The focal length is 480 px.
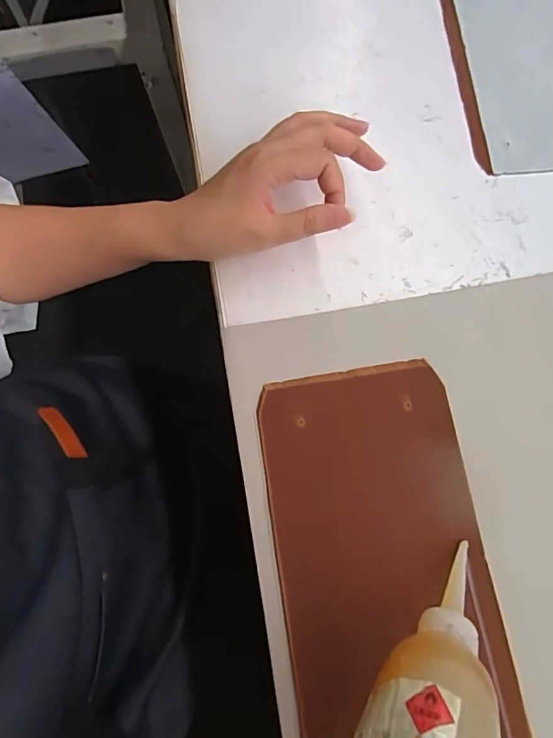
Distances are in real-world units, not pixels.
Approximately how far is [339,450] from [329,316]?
0.095 meters

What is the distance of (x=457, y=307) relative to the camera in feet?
1.136

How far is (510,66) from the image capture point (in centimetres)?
37.9

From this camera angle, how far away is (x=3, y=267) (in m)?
0.349

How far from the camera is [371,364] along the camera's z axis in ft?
1.115

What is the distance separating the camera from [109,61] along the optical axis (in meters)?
0.530

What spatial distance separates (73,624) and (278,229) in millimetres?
308

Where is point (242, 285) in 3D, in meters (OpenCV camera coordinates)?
(-0.024, -0.063, 0.344)

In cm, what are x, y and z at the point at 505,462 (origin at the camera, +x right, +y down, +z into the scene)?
(15.5, 6.1, 32.8)

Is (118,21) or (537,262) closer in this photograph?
(537,262)

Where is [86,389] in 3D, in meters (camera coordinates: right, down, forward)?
(-0.196, 0.018, 0.506)

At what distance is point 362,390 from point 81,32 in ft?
1.678

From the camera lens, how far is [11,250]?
1.128 feet

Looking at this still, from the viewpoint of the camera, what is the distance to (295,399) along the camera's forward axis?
0.332 metres

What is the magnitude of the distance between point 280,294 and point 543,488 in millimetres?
220

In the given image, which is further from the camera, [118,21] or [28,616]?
[118,21]

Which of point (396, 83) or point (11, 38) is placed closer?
point (396, 83)

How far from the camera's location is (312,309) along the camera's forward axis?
34.7cm

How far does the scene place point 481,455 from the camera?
33.1 cm

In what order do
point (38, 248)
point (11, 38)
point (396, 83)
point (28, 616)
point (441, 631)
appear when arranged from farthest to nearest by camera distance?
point (11, 38), point (396, 83), point (38, 248), point (28, 616), point (441, 631)

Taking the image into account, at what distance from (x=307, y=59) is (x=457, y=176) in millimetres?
157

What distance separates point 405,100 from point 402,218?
0.360 ft

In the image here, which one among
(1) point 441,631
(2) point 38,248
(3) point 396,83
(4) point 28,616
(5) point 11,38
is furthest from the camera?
(5) point 11,38
